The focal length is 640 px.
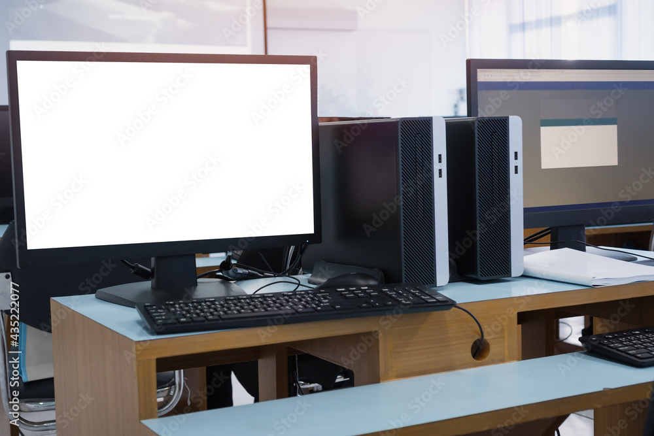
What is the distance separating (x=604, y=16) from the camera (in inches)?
140

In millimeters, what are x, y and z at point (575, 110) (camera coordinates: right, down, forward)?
(531, -230, 1362)

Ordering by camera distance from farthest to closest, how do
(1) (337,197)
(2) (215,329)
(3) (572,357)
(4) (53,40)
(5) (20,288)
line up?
(4) (53,40) → (5) (20,288) → (1) (337,197) → (3) (572,357) → (2) (215,329)

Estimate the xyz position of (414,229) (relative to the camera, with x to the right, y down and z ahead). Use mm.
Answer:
(146, 18, 1061)

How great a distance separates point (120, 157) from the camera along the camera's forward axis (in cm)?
101

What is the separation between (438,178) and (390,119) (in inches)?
5.0

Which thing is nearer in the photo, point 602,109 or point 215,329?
point 215,329

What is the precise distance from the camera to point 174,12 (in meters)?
3.83

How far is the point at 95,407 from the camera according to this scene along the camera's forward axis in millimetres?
950

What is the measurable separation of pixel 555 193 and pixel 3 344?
1343 mm

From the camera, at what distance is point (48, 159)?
0.97 meters

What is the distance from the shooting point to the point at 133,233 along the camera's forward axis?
1.02 m

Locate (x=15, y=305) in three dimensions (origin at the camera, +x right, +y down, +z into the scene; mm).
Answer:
(-748, 210, 1532)

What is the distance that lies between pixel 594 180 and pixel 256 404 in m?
0.92

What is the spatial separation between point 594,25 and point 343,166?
3016 millimetres

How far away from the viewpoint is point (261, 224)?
43.3 inches

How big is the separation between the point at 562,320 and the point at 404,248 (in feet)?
8.84

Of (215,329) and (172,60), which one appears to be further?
(172,60)

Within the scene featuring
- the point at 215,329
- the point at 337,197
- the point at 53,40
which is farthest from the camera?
the point at 53,40

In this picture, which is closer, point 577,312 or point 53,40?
point 577,312

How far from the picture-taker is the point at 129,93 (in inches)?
39.8

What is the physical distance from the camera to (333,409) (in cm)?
81

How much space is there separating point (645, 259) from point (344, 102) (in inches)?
115
